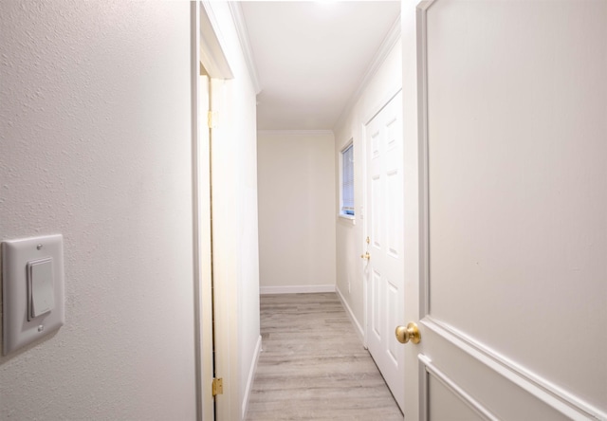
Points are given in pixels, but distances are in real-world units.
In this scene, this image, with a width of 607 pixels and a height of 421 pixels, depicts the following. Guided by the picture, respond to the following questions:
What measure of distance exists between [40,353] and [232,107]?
153 cm

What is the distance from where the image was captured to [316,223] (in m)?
4.52

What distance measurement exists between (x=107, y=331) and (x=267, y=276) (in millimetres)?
4025

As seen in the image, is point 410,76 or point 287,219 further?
point 287,219

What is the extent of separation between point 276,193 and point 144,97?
3816mm

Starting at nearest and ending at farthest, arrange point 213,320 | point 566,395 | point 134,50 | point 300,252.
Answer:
1. point 566,395
2. point 134,50
3. point 213,320
4. point 300,252

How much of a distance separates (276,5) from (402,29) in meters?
0.99

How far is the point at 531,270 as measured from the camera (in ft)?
1.87

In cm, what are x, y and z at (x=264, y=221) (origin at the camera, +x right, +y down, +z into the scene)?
(-59, 16, 445)

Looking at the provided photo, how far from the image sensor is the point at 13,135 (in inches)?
13.5

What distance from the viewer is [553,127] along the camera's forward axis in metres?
0.53

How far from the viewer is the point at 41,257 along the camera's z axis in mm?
375

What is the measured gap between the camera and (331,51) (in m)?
2.16

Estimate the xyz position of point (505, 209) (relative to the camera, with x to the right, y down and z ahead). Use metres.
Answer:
(0.43, 0.00, 0.62)

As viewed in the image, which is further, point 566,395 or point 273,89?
point 273,89

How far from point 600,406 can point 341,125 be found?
12.1 ft

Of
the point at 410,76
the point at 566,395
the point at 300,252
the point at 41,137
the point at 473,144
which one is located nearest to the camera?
the point at 41,137

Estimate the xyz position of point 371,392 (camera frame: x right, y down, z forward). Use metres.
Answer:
(0.48, 1.29, 2.11)

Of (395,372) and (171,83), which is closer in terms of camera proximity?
(171,83)

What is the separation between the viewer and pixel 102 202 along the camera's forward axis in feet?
1.66

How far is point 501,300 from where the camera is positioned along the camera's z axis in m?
0.64

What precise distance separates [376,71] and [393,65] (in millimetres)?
401

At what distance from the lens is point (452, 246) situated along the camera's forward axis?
786mm
